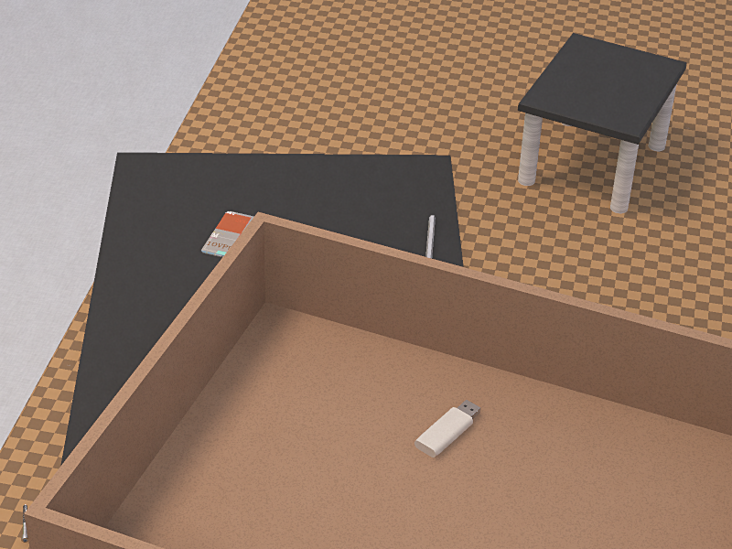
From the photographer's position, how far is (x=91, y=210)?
2.176 meters

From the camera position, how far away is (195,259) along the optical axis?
112.8 cm

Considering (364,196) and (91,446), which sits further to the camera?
(364,196)

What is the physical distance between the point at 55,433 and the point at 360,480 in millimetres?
203

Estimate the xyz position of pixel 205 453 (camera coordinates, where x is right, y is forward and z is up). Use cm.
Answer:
(-10.2, 97.1, -11.4)

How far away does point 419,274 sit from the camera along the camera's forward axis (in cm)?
101.7

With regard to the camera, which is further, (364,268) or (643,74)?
(643,74)

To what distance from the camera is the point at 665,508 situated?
945 millimetres

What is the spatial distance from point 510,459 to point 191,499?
0.203 metres

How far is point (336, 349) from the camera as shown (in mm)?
1050

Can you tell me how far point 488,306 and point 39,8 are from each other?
1.792 metres

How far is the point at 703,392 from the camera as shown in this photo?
38.74 inches

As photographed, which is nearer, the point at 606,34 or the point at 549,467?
the point at 549,467

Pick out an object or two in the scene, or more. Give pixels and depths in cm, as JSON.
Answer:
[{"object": "plug", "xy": [447, 428], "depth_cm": 98.4}]

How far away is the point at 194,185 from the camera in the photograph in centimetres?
120.0

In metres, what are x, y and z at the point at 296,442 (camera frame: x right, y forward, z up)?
(-0.045, 0.981, -0.108)

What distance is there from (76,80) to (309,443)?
5.175ft

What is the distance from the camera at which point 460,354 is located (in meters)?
1.046
